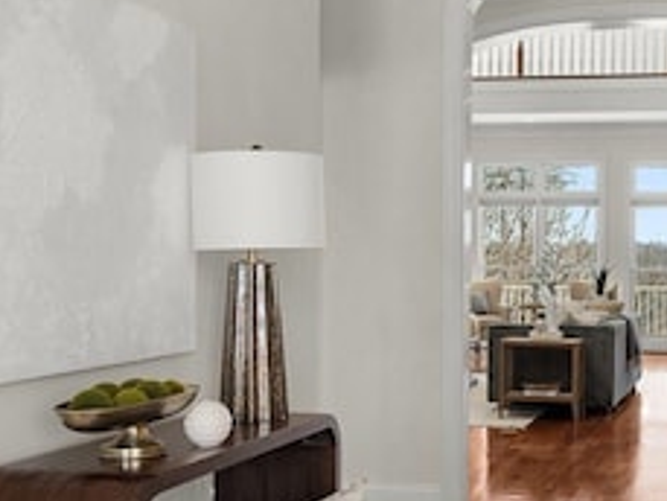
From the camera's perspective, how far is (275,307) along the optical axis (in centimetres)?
384

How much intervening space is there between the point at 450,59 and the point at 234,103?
2181mm

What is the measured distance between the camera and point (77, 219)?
126 inches

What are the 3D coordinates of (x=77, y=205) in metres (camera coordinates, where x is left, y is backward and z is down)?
(0.58, -3.20, -0.10)

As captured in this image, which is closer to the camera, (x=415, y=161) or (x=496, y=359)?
(x=415, y=161)

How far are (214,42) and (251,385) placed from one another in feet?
3.43

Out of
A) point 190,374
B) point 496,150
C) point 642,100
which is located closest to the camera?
point 190,374

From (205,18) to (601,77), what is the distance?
10.7m

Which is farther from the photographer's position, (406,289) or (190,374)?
(406,289)

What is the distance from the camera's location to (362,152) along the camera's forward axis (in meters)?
6.34

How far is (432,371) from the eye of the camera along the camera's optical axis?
6.24 metres

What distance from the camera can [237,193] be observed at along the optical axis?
3.64m

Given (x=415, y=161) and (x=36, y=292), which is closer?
(x=36, y=292)

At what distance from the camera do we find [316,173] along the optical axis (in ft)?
12.3

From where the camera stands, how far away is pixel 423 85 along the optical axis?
20.5ft

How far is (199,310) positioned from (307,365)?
1112 millimetres

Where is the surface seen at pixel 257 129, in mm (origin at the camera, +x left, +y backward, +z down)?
(240, -4442, -387)

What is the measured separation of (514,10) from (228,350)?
5.35 metres

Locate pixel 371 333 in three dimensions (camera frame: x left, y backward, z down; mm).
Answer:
(-176, -6349, 380)

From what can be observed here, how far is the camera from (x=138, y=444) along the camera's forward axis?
296 cm

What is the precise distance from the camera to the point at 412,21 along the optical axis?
6.28 metres

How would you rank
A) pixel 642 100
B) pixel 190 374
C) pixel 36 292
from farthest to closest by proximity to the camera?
1. pixel 642 100
2. pixel 190 374
3. pixel 36 292

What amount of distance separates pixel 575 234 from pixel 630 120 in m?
1.61
